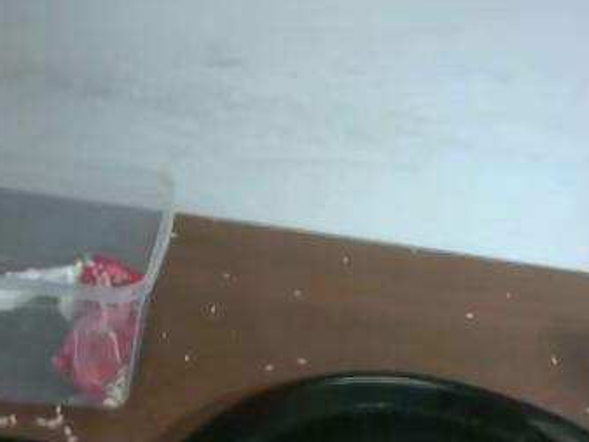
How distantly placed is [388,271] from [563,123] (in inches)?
9.26

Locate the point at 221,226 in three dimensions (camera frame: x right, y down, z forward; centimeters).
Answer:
(-8.2, 0.6, 62.2)

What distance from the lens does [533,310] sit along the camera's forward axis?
57.9 centimetres

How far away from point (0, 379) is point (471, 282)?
1.515 feet

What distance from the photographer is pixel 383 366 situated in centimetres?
44.8

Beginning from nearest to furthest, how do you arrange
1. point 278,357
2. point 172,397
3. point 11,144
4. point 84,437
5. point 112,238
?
point 84,437 → point 172,397 → point 278,357 → point 112,238 → point 11,144

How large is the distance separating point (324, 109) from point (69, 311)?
37.3 centimetres

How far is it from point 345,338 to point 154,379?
6.58 inches

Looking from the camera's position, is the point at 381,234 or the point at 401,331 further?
the point at 381,234

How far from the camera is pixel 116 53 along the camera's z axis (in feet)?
1.844

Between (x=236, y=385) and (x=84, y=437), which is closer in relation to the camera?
(x=84, y=437)

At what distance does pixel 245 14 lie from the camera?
1.820 feet

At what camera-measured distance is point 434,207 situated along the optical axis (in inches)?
25.48

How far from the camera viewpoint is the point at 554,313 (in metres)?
0.579

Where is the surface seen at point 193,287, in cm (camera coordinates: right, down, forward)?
(-9.1, 6.0, 50.0)

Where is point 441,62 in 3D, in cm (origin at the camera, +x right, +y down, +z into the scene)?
(14.3, -15.5, 58.3)

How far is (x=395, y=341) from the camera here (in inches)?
19.02

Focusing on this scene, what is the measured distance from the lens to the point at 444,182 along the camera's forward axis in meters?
0.636

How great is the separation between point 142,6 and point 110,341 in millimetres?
363

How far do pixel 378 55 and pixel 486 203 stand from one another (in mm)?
206

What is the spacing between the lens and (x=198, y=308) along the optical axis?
47.0 cm

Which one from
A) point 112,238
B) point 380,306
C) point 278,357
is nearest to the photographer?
point 278,357
